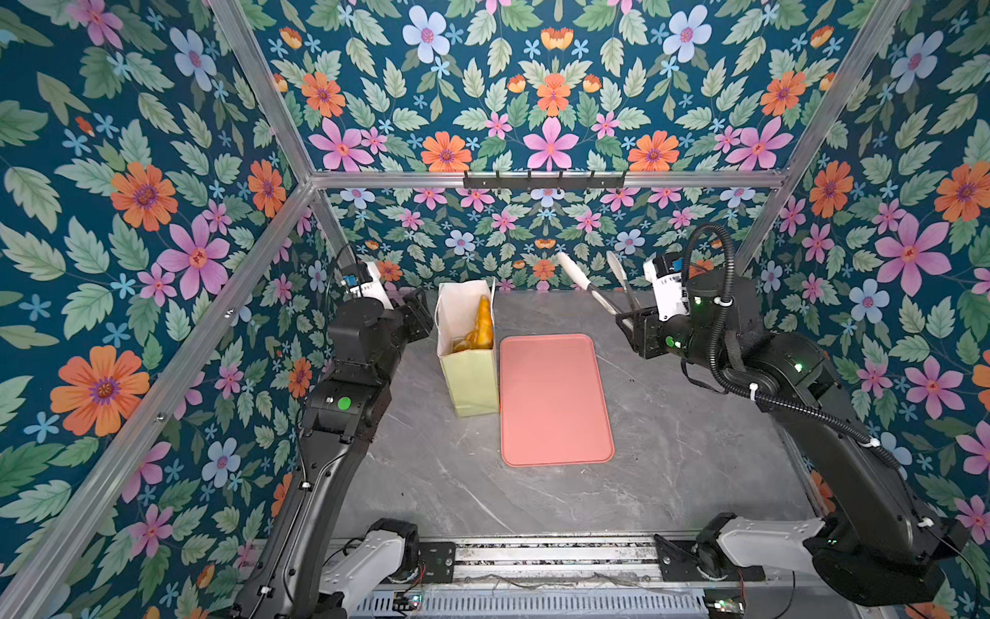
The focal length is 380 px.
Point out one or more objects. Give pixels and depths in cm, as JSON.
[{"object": "black hook rail", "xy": [497, 183], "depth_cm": 93.7}, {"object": "pink silicone tray", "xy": [554, 407], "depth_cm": 97.2}]
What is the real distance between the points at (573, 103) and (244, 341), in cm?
85.3
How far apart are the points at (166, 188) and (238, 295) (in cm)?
19.7
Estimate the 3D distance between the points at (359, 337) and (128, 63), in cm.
55.0
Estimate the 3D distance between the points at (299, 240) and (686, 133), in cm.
97.2
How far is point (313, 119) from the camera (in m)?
0.850
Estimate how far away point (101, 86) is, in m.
0.513
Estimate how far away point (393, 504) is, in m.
0.840
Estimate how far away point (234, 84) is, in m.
0.737
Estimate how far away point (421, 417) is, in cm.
96.5
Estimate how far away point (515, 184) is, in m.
0.941
